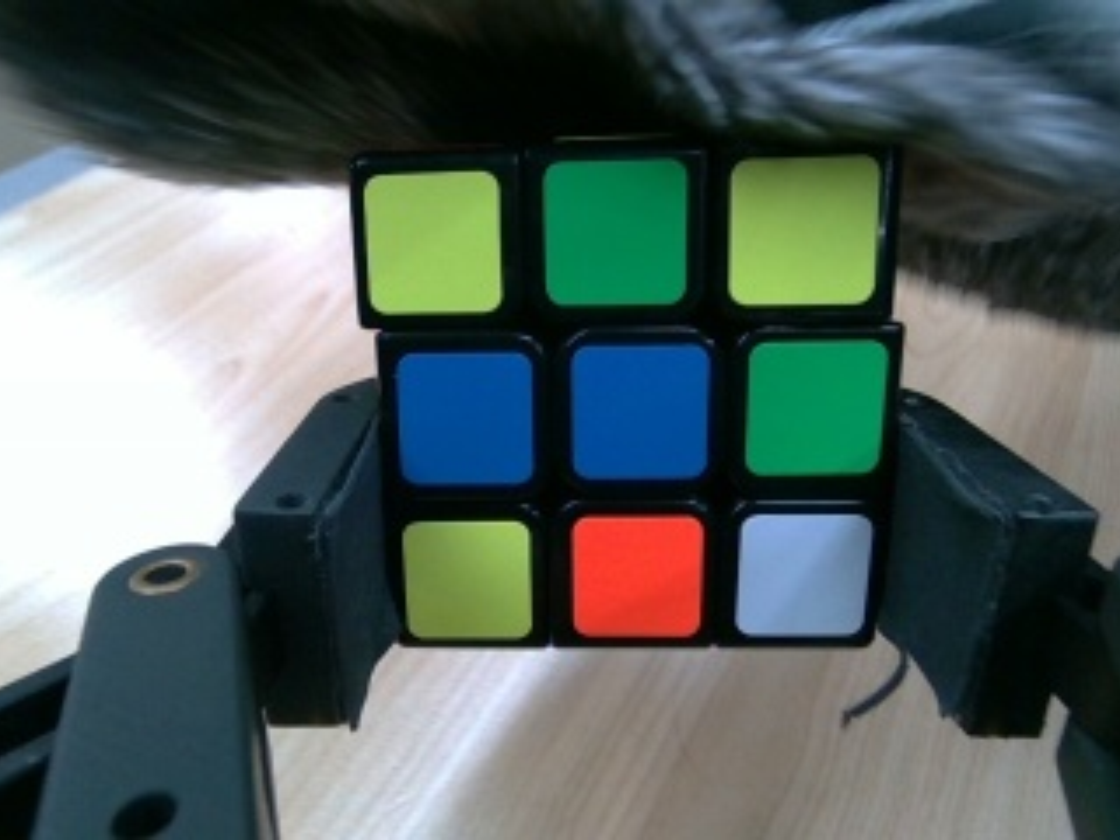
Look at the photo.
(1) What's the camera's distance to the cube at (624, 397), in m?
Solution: The cube at (624, 397) sits about 0.086 m away.
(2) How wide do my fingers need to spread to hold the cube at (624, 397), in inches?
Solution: I'd put it at 2.3 in.
